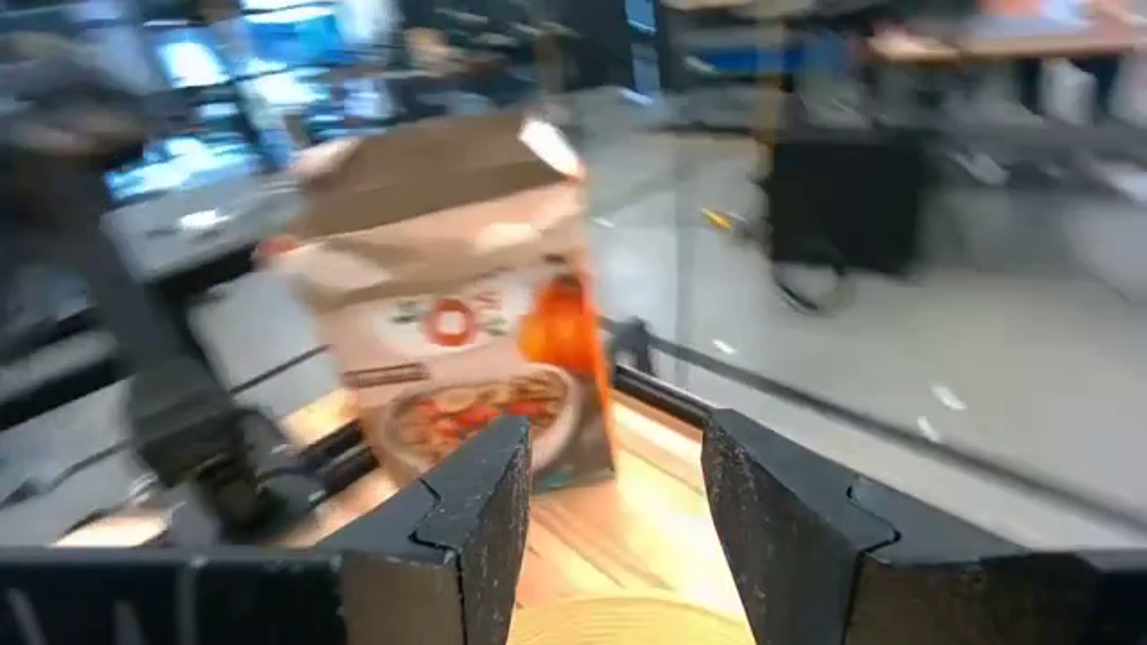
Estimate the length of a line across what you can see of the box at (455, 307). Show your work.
Actual size ~ 19.4 cm
Endpoints: (317, 322), (588, 293)
Size in pixels = sqrt((588 - 317)**2 + (322 - 293)**2) = 273 px
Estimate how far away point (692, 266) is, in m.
2.789
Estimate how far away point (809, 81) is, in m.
3.372
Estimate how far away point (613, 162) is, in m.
4.532
